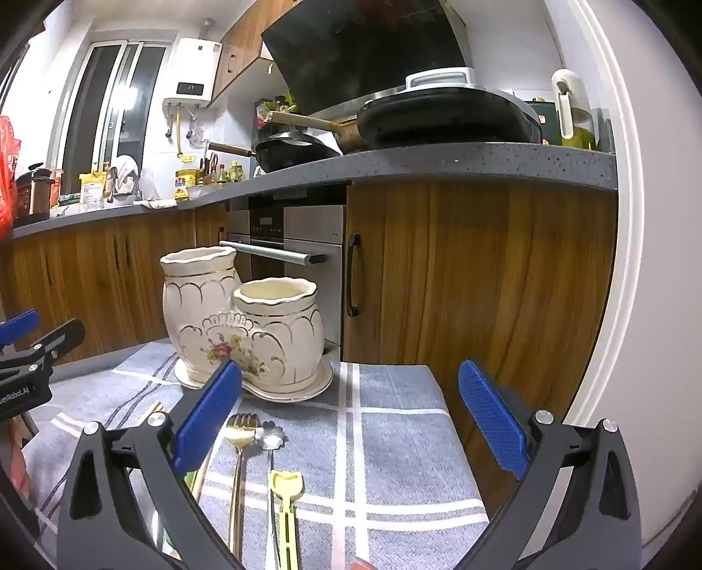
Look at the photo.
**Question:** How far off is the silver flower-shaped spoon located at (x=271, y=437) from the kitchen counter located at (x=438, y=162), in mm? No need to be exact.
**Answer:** ~371 mm.

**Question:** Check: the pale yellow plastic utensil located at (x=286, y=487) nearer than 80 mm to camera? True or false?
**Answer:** False.

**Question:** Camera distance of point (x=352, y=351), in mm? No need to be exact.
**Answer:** ~537 mm.

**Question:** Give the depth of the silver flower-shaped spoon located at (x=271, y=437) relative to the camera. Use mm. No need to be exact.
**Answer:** ~210 mm.

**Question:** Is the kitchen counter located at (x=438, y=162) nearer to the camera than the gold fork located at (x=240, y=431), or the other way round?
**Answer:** The gold fork.

